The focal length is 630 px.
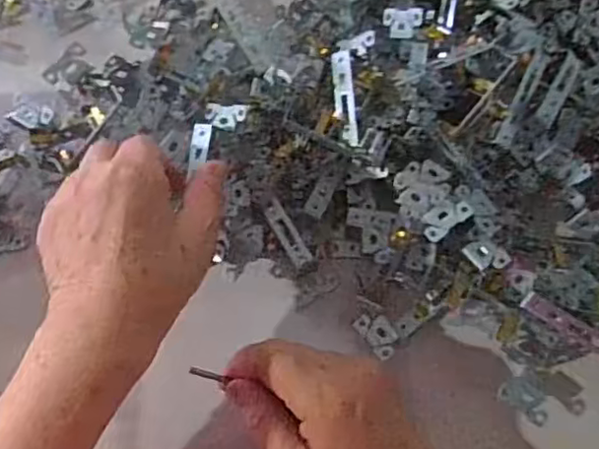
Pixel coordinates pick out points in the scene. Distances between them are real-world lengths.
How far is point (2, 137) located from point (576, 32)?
0.444 m

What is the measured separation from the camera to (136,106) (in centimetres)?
42.2

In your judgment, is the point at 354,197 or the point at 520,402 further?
the point at 354,197

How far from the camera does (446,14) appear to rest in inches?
18.41

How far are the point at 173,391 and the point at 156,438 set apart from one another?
0.030 metres

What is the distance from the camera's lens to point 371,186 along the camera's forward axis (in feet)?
1.458

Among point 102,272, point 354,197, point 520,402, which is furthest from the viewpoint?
point 354,197

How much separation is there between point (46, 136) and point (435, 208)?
0.275 m

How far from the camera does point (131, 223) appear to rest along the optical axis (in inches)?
12.58

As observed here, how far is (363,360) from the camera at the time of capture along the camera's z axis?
392 millimetres

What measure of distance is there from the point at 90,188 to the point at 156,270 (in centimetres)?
5.7

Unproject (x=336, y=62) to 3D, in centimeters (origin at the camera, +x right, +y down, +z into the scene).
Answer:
(2.5, -11.1, 43.1)

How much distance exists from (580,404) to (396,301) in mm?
139

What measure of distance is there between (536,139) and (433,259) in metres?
0.109

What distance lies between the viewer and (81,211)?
32.6cm

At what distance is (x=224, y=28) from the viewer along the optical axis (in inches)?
18.92

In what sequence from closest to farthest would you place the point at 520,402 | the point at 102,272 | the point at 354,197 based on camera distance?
the point at 102,272, the point at 520,402, the point at 354,197

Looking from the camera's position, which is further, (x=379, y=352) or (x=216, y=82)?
(x=216, y=82)

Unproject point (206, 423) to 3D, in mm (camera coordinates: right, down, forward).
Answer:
(-60, 128, 409)

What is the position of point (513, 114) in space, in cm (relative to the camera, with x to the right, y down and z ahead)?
(14.4, -7.4, 41.8)

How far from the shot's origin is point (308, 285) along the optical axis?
440mm

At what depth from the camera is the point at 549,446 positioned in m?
0.403
